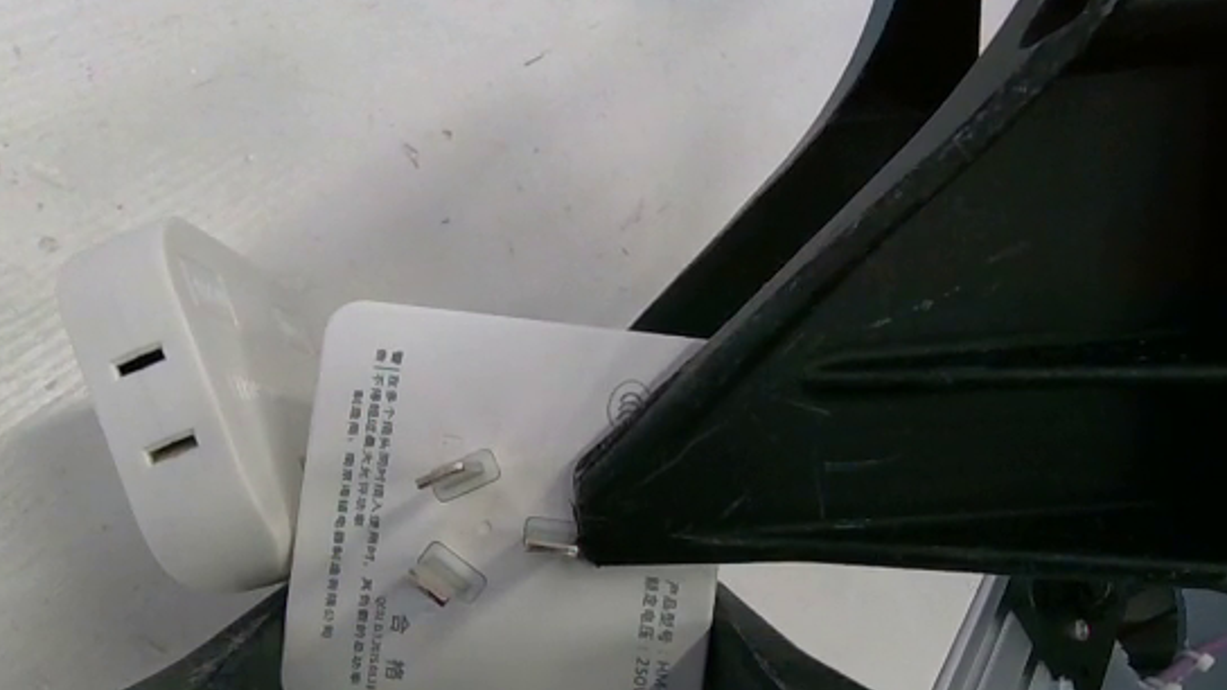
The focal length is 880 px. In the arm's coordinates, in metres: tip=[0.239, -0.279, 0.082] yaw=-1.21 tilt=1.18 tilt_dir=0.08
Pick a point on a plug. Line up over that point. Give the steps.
Plug: at (192, 352)
Going straight down, the gripper lands at: (507, 596)
Gap right in the image ≈ -0.056 m
Gap up in the image ≈ 0.028 m
Image right, in the arm's axes = (cos(yaw), sin(yaw)) = (cos(-1.21), sin(-1.21)) = (0.353, -0.936)
Image up, in the arm's axes = (-sin(yaw), cos(yaw)) = (0.936, 0.353)
Move = gap right × image right + gap up × image up = -0.056 × (0.353, -0.936) + 0.028 × (0.936, 0.353) = (0.006, 0.062) m
Goal = tip + move = (0.239, -0.279) + (0.006, 0.062) = (0.245, -0.217) m
Distance to move = √(0.006² + 0.062²) = 0.062 m
Lined up already (within 0.02 m)? 0.062 ≥ 0.02, so no
